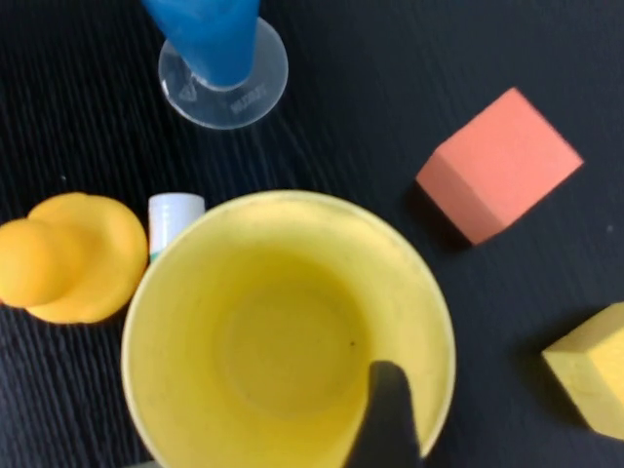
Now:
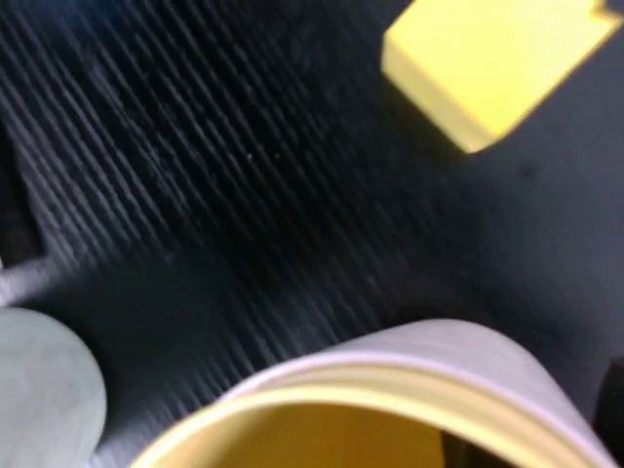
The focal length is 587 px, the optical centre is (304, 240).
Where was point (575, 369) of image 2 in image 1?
out of view
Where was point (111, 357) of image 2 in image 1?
out of view
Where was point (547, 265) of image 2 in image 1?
out of view
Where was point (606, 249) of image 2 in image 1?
out of view
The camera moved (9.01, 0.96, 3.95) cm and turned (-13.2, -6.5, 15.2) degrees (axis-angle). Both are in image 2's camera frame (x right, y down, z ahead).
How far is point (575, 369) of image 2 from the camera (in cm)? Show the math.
In image 1: out of view, so can't triangulate
Depth by eye ≈ 19.8 cm
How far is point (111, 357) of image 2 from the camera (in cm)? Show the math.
In image 1: out of view, so can't triangulate
Depth by eye ≈ 20.2 cm
